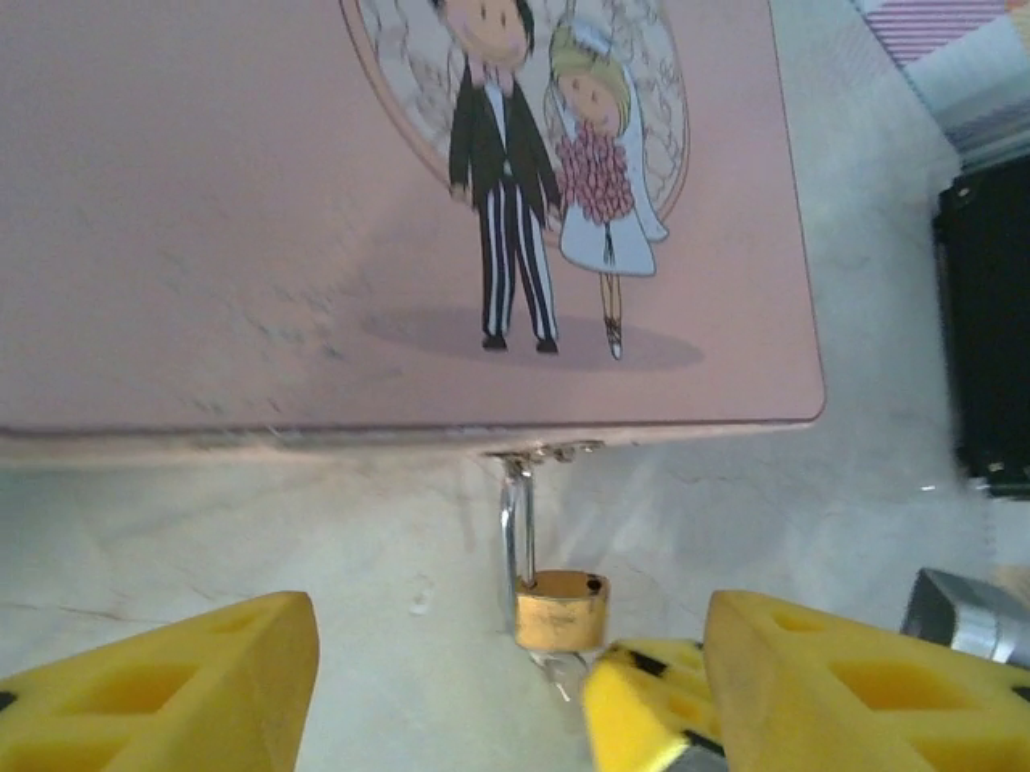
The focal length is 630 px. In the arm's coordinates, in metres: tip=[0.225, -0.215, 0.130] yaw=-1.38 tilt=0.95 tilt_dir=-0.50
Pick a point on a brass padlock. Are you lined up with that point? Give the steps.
Brass padlock: pixel (556, 610)
Where the gripper would land if lowered vertically: (243, 583)
Gap right in the image: about 0.086 m
Gap up in the image: about -0.012 m
Image right, in the arm's axes = (cos(yaw), sin(yaw)) = (cos(-1.38), sin(-1.38)) = (0.190, -0.982)
Image up, in the arm's axes = (-sin(yaw), cos(yaw)) = (0.982, 0.190)
Move = gap right * image right + gap up * image up = 0.086 * (0.190, -0.982) + (-0.012) * (0.982, 0.190) = (0.005, -0.087) m
Goal = tip + move = (0.225, -0.215) + (0.005, -0.087) = (0.230, -0.302) m
Distance to move = sqrt(0.005^2 + (-0.087)^2) = 0.087 m
Lined up (within 0.02 m)? 0.087 >= 0.02, so no
